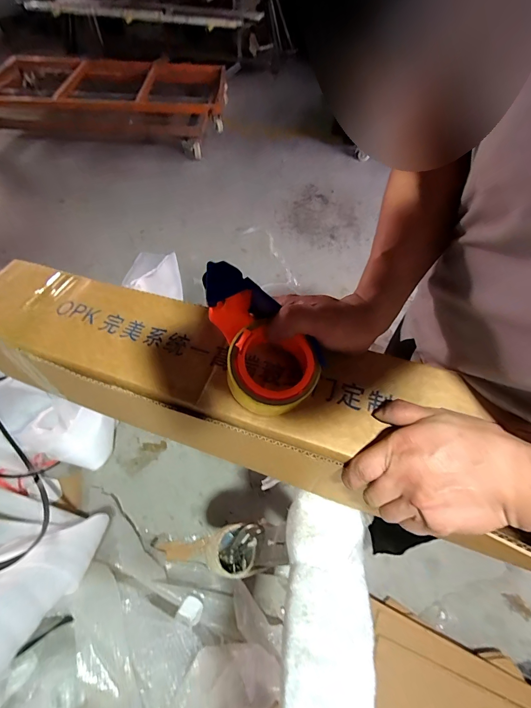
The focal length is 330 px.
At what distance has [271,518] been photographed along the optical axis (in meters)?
1.07

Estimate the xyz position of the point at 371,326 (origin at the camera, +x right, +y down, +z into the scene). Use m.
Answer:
(0.103, -0.027, 0.323)

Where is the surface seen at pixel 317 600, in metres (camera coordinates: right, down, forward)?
(0.058, 0.273, 0.379)

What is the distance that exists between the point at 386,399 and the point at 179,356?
0.751 ft

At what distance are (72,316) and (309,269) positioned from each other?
1.67 metres

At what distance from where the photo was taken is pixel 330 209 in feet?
7.60

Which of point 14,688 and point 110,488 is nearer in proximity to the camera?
point 14,688

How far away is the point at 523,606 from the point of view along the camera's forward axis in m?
1.09

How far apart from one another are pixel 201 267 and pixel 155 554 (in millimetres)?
1428

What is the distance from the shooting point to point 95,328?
39.8 centimetres

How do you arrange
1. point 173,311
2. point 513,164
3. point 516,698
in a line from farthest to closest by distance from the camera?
1. point 516,698
2. point 173,311
3. point 513,164

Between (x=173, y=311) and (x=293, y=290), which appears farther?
(x=293, y=290)

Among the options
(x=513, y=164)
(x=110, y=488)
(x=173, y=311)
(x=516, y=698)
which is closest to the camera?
(x=513, y=164)

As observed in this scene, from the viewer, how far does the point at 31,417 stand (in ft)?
4.34

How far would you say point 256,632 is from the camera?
0.97 m

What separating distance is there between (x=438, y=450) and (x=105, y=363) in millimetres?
343

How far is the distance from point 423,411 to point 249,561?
0.53 m

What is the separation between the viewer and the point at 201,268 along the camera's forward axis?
191.1 cm

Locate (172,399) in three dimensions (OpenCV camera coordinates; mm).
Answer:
(-99, 47, 352)

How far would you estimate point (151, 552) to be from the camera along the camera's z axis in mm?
1129

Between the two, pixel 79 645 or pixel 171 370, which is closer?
pixel 171 370

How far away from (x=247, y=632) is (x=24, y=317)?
1.05m

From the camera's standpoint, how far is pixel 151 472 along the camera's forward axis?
1289 millimetres
